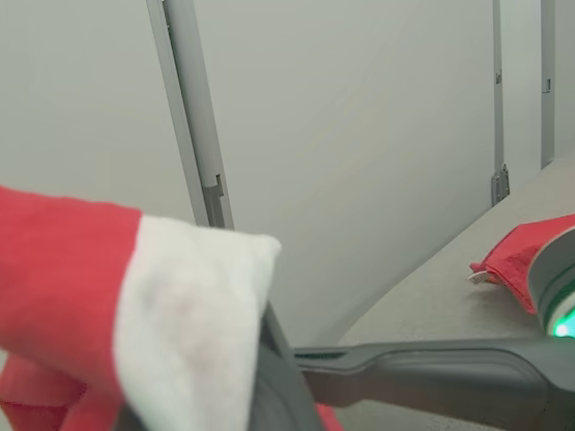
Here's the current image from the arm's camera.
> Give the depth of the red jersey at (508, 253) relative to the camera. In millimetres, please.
About 529 millimetres.
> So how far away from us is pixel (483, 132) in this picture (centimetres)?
About 155.7 centimetres.
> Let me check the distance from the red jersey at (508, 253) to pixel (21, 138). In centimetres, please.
About 52.7 centimetres.
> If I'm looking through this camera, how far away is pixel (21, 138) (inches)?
About 21.1 inches.
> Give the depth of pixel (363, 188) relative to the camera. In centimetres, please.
About 109.3 centimetres.
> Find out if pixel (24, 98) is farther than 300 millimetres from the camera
Yes.
